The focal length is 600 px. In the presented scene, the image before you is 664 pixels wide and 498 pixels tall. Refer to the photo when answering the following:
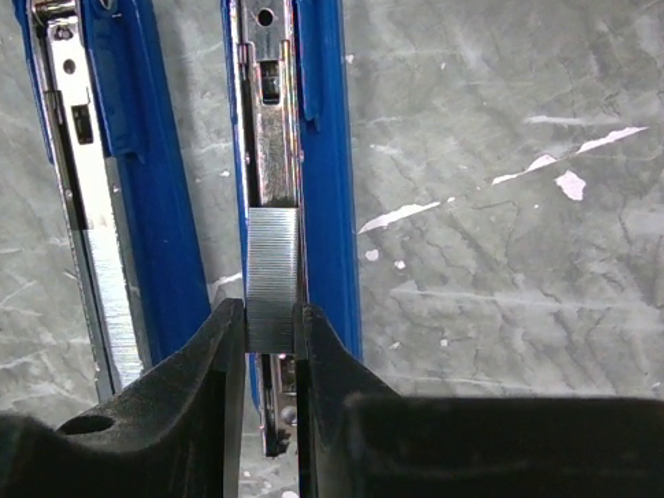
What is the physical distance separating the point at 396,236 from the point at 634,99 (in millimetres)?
74

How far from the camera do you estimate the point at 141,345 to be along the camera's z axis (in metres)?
0.174

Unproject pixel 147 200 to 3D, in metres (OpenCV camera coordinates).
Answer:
(-0.056, -0.015, 0.176)

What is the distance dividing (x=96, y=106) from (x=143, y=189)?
0.029m

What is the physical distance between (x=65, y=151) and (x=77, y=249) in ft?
0.092

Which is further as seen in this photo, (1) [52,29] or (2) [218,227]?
(2) [218,227]

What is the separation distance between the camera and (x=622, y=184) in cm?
17.0

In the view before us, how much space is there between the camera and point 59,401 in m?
0.215

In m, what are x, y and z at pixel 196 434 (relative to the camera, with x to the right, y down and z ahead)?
(-0.016, 0.022, 0.070)

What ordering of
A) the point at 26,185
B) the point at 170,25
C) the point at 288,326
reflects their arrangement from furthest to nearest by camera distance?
the point at 26,185, the point at 170,25, the point at 288,326

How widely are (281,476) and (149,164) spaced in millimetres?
118

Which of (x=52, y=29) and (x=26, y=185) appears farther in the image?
(x=26, y=185)

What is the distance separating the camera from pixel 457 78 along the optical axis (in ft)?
0.550

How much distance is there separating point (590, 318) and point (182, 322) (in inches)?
4.92

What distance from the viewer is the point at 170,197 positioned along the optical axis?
0.180 meters

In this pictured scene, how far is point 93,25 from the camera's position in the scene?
0.495ft

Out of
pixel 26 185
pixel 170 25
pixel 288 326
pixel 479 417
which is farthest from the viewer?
pixel 26 185

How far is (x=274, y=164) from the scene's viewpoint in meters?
0.151

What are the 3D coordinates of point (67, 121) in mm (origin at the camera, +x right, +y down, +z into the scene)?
(-73, -35, 158)

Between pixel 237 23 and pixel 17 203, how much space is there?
0.346 ft

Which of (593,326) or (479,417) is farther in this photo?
(593,326)

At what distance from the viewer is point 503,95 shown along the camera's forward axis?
0.549 ft

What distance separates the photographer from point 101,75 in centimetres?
15.4
